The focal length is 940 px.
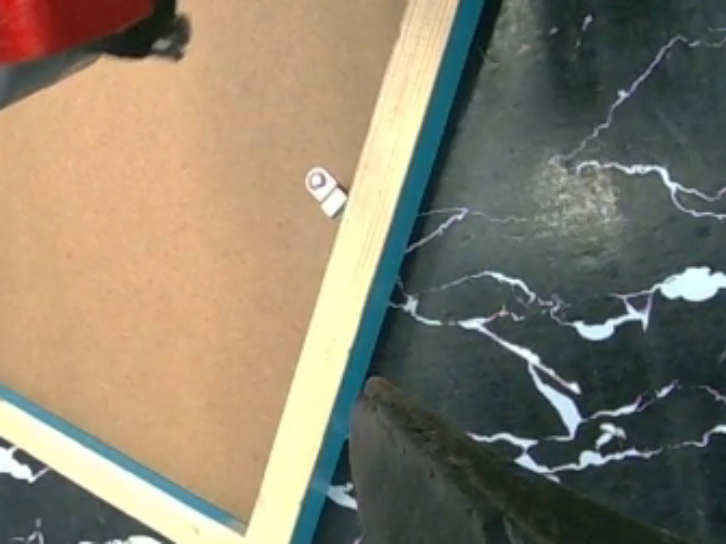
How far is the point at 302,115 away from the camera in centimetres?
28.6

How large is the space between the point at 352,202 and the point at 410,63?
4.2cm

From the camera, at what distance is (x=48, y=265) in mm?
328

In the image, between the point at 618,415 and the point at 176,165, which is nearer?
the point at 618,415

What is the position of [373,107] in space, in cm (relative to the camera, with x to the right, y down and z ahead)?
(0.2, -4.7, 27.5)

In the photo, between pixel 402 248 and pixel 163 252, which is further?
pixel 163 252

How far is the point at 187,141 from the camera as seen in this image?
0.302 metres

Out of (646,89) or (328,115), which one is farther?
(328,115)

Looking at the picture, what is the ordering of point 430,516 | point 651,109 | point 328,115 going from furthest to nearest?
point 328,115, point 651,109, point 430,516

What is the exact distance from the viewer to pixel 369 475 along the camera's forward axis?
0.457 ft

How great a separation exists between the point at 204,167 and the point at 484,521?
0.224 metres

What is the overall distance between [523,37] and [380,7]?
1.57 inches

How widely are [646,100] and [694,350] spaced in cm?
6.5

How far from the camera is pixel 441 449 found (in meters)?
0.113

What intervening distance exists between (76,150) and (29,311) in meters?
0.064

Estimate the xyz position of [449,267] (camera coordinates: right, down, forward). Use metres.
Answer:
(0.024, -0.001, 0.282)

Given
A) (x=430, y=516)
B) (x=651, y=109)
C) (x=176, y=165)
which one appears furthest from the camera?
(x=176, y=165)

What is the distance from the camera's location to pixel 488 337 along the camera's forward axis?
0.915ft

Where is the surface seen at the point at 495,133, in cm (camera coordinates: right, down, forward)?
(3.5, -3.8, 27.3)

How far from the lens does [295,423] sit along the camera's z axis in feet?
0.955

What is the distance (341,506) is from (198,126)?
129mm

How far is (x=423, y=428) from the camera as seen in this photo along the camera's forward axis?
0.394 ft

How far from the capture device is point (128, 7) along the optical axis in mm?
102
